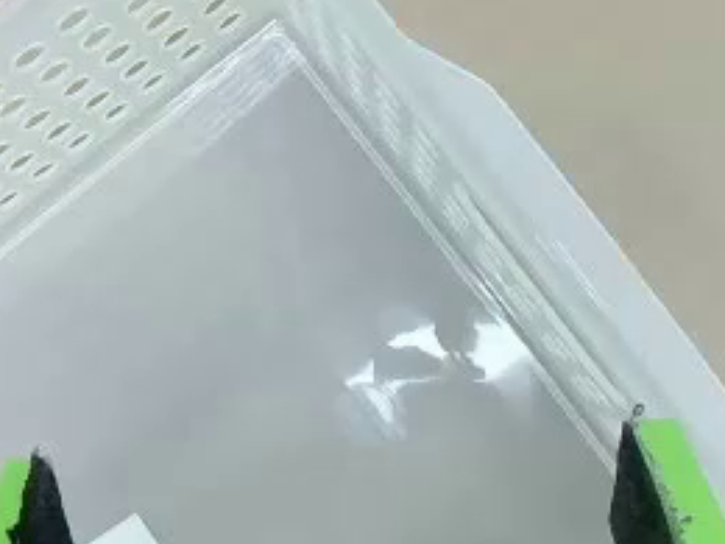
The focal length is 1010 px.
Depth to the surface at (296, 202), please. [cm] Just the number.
25.0
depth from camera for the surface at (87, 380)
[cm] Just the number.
25.3
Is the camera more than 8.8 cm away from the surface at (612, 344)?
yes
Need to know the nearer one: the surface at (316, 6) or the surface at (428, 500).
surface at (316, 6)
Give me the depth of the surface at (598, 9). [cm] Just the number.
24.5
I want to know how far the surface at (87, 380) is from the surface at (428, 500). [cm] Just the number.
9.1
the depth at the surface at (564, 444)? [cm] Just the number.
24.3
